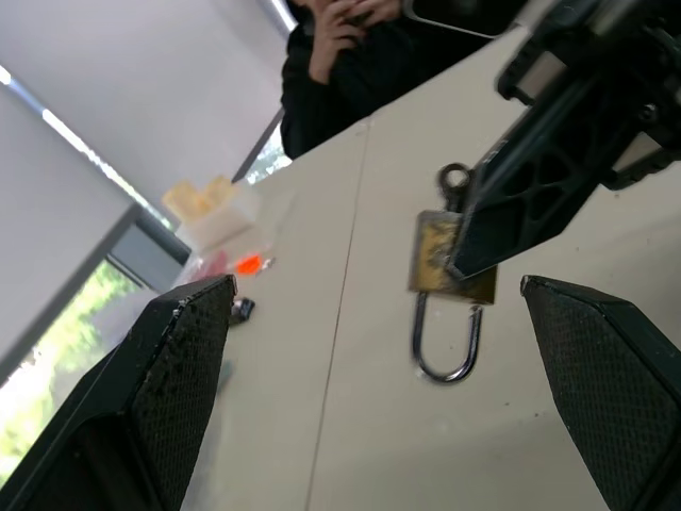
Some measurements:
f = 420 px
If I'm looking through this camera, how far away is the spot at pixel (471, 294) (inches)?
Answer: I'd say 4.7 in.
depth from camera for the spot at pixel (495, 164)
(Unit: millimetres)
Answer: The depth is 116 mm.
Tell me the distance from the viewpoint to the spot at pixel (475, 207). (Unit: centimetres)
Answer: It's roughly 11.4 cm from the lens.
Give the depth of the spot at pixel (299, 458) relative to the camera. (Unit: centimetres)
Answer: That's 29.0 cm.
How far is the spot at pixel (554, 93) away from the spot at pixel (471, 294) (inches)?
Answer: My estimate is 2.4 in.
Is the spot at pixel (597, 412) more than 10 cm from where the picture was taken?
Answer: no
